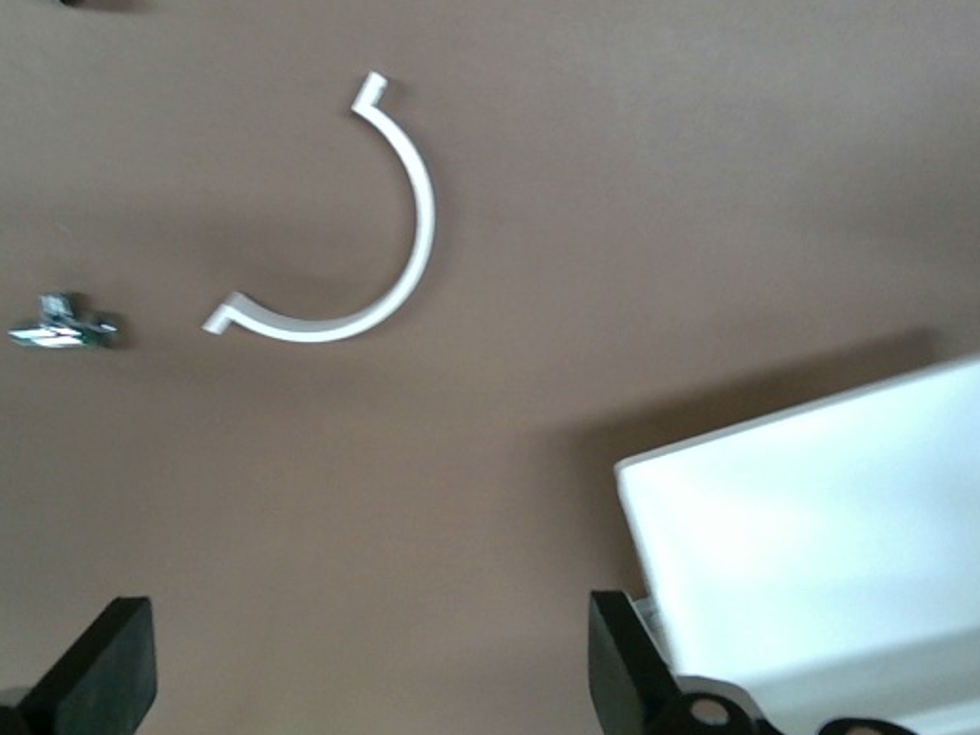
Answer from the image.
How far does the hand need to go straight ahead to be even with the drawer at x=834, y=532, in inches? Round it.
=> Looks like 11 in.
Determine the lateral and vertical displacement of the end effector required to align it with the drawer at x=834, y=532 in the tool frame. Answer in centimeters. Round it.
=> It's 26 cm right and 8 cm down in the gripper's frame.
